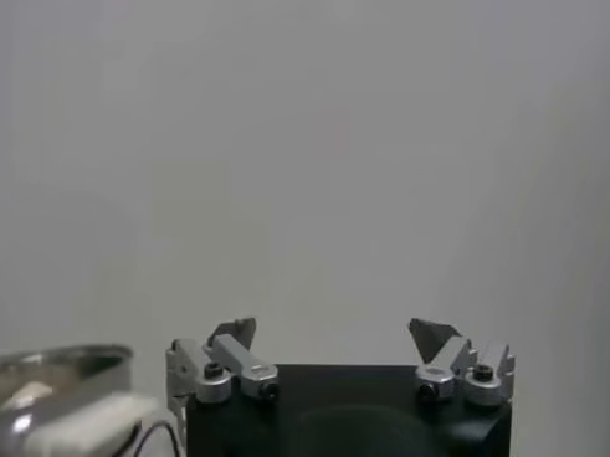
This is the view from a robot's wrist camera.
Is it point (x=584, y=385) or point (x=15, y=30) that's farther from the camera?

point (x=15, y=30)

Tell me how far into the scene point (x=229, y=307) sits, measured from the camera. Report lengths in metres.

0.599 m

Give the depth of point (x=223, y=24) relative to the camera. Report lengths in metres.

0.564 m

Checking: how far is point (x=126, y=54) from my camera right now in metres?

0.587 m

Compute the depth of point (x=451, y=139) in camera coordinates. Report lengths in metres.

0.527 m

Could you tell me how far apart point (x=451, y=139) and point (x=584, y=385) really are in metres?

0.352 m

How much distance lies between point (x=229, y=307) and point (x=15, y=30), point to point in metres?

0.510 m

